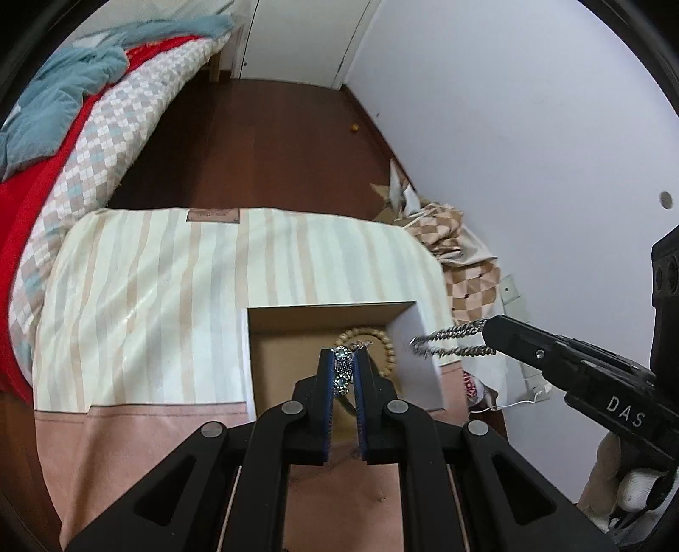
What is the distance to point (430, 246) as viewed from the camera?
697mm

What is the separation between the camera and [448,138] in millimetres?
924

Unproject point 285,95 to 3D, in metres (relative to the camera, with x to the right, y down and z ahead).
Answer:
(-0.398, -1.377, 1.463)

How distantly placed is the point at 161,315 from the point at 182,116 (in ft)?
4.858

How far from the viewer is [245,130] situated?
1.125m

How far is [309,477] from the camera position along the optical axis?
0.697ft

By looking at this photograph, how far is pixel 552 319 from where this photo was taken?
23.54 inches

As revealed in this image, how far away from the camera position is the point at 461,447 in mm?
63

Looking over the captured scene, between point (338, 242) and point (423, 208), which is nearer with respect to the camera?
point (338, 242)

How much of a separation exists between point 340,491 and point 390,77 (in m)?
1.835

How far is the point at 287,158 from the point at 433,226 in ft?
2.635

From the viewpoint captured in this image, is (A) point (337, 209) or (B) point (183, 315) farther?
(A) point (337, 209)

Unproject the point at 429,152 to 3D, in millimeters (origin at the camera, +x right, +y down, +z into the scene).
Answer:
(411, -634, 1053)

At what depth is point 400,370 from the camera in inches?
11.55

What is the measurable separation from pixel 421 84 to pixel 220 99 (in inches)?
48.40

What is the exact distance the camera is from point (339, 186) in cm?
113.8

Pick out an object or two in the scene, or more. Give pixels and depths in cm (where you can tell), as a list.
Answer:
- wooden bead bracelet (384, 340)
- silver rhinestone chain (342, 365)
- open white cardboard box (251, 365)
- striped cream cloth (149, 297): 23.1 cm

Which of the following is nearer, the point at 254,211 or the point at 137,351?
the point at 137,351
